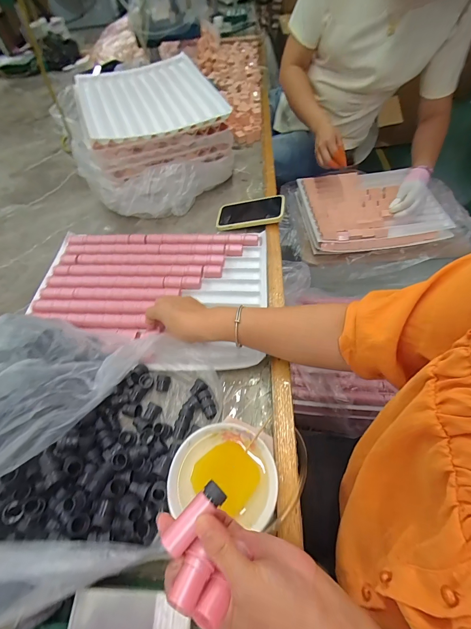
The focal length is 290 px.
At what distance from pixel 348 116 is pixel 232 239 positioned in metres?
0.692

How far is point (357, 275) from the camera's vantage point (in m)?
0.901

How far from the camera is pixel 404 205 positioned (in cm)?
82.0

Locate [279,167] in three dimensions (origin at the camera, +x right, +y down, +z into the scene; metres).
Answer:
(0.150, -0.494, 0.993)

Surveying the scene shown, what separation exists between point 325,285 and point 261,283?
481 millimetres

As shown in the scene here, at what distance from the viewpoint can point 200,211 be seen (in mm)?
704

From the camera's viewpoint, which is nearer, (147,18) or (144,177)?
(144,177)

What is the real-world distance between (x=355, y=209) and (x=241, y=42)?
3.604 ft

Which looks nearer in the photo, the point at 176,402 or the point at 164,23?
the point at 176,402

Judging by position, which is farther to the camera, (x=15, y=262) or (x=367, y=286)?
(x=367, y=286)

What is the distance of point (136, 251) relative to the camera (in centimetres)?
60.9

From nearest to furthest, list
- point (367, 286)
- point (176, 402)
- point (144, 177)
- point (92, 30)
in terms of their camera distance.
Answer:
point (176, 402)
point (144, 177)
point (367, 286)
point (92, 30)

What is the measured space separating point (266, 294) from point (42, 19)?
5.898 ft

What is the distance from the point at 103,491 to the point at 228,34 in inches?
73.03

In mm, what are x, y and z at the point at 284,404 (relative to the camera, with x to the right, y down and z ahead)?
(69, 129, 414)

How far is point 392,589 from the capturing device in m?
0.239

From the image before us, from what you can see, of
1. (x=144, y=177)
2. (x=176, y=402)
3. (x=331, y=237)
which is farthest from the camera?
(x=331, y=237)

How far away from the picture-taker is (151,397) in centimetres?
45.4

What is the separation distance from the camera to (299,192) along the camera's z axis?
0.990 meters

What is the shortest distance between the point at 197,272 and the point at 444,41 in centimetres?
90.1

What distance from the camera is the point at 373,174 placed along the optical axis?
99.2cm

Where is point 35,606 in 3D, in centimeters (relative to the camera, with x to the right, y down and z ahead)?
(-18.9, 27.6, 27.5)

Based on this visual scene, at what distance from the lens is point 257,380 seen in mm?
460
